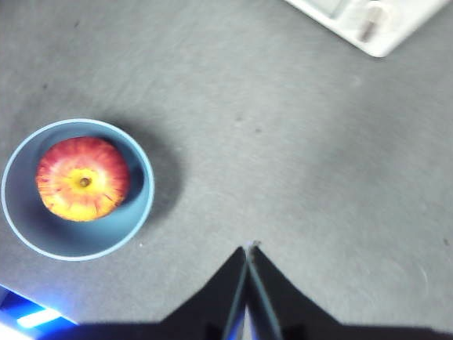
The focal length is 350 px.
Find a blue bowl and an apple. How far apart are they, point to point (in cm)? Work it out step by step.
Blue bowl: pixel (60, 239), depth ~ 31.5 cm
Apple: pixel (83, 174), depth ~ 29.6 cm
Gap across the image ~ 6.4 cm
Depth gap = 31.5 - 29.6 = 1.9 cm
Total distance = sqrt(gap across the image**2 + depth gap**2) = sqrt(6.4**2 + 1.9**2) = 6.7 cm
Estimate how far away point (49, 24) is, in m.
0.36
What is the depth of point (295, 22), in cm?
40.9
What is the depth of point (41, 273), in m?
0.34
